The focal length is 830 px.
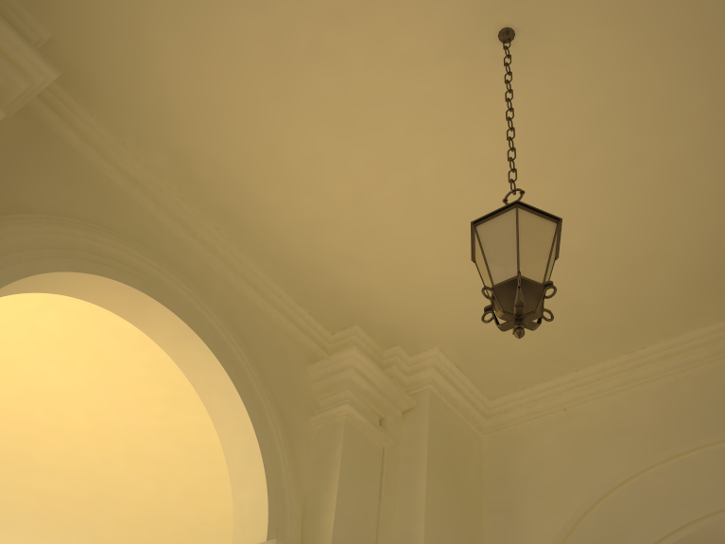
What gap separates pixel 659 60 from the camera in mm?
5631

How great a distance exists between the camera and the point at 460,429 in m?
7.99

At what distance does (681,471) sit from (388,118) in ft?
13.2

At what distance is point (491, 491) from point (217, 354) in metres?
3.13

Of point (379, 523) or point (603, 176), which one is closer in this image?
point (603, 176)

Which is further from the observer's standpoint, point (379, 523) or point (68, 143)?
point (379, 523)

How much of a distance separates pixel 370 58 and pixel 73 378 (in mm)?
5039

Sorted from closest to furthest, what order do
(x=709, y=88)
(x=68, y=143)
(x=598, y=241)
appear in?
(x=709, y=88), (x=68, y=143), (x=598, y=241)

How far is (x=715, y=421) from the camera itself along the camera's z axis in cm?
689

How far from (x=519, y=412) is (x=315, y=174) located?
3.27 m

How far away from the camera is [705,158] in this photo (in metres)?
6.12

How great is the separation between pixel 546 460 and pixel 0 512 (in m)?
7.84

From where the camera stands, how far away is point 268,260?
717 centimetres

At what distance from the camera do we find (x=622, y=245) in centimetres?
674

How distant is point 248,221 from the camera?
6875 millimetres

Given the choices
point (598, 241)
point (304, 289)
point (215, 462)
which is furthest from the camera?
point (215, 462)

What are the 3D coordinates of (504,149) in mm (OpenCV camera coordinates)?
(1021, -868, 6193)

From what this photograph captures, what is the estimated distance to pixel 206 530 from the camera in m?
11.1

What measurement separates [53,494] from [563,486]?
6.90m

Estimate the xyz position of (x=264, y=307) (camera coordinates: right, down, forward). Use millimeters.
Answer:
(-859, 315, 7259)

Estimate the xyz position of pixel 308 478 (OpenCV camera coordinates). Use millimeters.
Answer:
(-455, 1734, 6835)

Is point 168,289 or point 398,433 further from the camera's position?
point 398,433

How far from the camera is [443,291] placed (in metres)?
7.26
